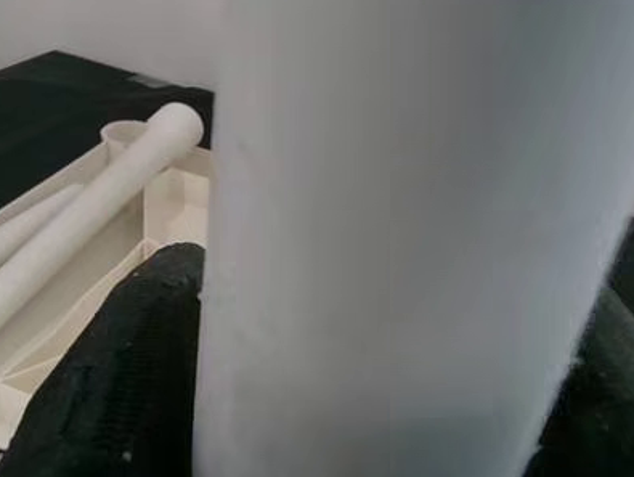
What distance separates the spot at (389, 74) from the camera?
About 4.9 cm.
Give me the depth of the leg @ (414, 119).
About 5.0 cm.
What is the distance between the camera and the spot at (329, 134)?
About 5.2 cm.
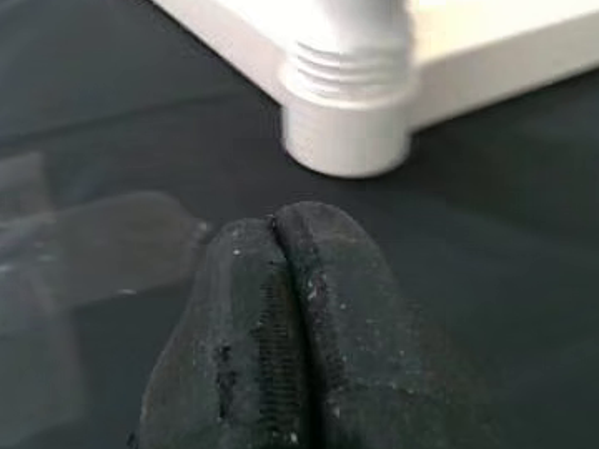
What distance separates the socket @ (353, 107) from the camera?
About 24.0 cm.
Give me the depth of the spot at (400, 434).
About 6.1 cm.
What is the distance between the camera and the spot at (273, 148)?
About 28.3 cm.
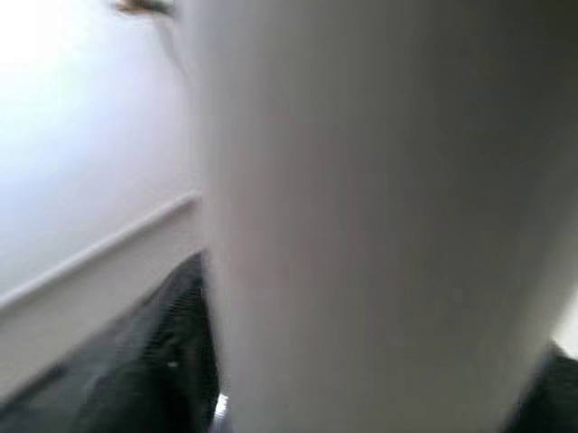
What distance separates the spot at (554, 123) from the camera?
About 8.7 cm.
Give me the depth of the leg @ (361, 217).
About 10.5 cm.
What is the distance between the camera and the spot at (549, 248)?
About 8.4 cm.
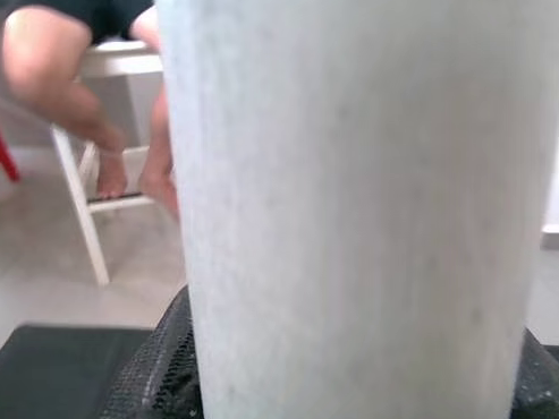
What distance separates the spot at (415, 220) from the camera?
About 4.8 cm.
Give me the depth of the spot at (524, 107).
About 4.6 cm.
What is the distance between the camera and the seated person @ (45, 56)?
About 90.0 cm.
